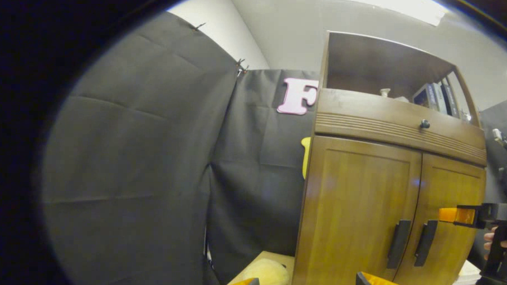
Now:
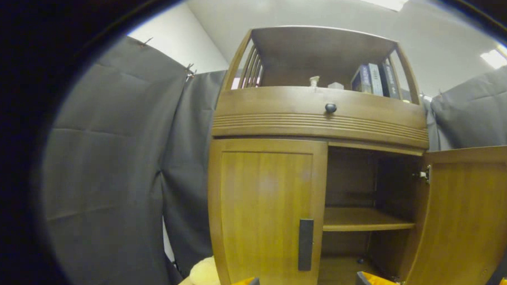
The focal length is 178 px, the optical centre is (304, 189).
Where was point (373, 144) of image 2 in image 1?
[450, 159]
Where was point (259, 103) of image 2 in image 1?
[362, 109]
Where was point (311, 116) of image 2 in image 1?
[407, 128]
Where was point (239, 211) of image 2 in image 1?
[336, 209]
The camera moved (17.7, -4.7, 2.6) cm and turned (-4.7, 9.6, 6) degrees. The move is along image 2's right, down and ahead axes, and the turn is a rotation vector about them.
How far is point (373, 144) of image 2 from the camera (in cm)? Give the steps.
Same point in image 1: (450, 159)
Lens distortion: too large to triangulate
Depth ≈ 42.6 cm
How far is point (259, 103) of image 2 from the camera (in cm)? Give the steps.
Same point in image 1: (362, 109)
Lens distortion: too large to triangulate
Depth ≈ 40.1 cm
